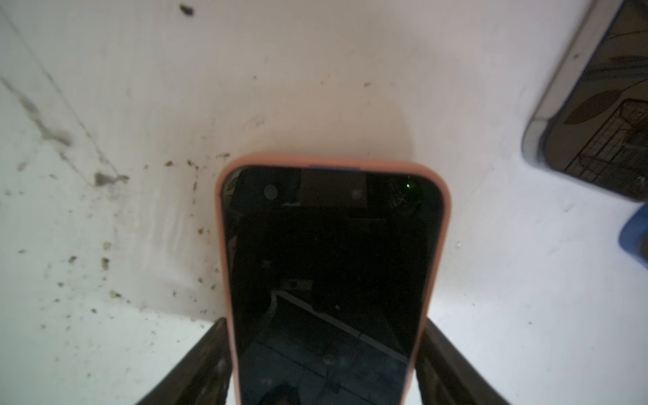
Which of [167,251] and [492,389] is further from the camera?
[167,251]

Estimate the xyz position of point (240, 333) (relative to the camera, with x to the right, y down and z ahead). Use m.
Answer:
(-0.032, 0.048, 0.088)

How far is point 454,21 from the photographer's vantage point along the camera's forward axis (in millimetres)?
70

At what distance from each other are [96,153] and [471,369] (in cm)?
13.1

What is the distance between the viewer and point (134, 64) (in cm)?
6.5

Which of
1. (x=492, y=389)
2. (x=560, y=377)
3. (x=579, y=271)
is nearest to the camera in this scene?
(x=492, y=389)

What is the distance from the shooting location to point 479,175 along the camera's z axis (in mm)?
89

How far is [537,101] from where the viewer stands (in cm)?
8.2

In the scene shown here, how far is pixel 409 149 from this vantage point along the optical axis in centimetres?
8.3

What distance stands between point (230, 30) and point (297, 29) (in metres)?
0.020

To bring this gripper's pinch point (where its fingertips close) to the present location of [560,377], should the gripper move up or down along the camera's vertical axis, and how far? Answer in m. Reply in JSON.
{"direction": "down", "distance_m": 0.055}

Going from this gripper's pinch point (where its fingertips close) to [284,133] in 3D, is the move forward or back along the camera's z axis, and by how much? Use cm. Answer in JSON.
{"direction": "back", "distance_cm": 1.7}

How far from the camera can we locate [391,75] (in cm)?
7.4

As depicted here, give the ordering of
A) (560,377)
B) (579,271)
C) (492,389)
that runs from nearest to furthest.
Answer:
(492,389) → (579,271) → (560,377)

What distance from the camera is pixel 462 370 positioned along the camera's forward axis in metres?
0.065

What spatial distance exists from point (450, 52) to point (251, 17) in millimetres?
63

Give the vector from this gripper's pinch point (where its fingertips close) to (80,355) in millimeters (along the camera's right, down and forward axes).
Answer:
(-105, 11, 4)

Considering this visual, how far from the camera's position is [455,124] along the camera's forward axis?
3.21 inches

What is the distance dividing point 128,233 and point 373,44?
0.343 feet

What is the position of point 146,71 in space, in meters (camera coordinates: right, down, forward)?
(-0.052, -0.036, 0.066)

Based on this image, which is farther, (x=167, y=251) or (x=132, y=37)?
(x=167, y=251)

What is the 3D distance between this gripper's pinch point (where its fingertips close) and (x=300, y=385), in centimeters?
2.3

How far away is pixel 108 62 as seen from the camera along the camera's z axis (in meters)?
0.065

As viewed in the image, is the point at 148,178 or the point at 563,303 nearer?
the point at 148,178

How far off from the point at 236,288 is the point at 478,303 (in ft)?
0.382

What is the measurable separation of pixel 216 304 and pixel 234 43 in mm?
93

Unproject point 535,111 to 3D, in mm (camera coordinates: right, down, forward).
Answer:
(79, -32, 83)
